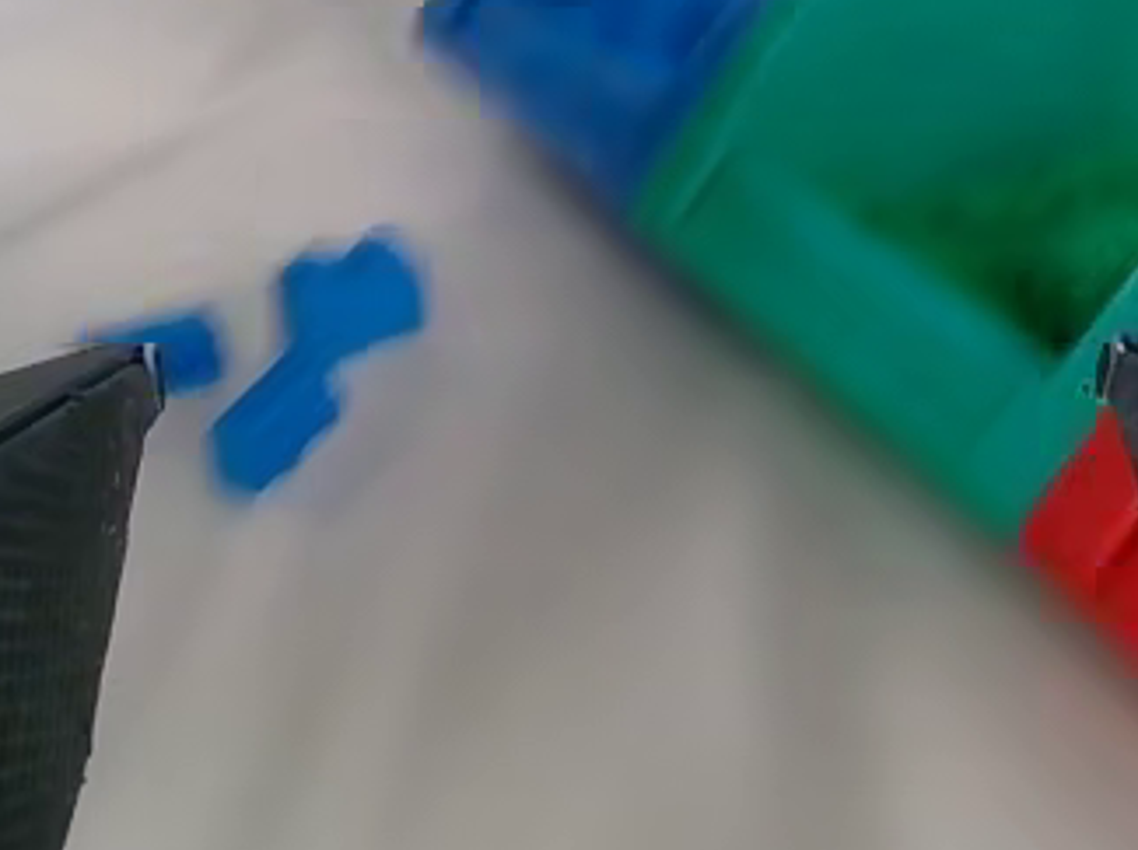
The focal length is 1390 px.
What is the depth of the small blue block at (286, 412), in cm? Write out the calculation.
Real size ≈ 3.1 cm
Opposite edges: (221, 478), (327, 372)
Size in pixels = sqrt((327 - 221)^2 + (478 - 372)^2) = 150 px
Depth = focal length * real size / size in pixels = 1390 * 3.1 / 150 = 28.7 cm
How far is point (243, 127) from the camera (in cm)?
40.1
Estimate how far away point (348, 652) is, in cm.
23.7
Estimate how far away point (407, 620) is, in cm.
24.2
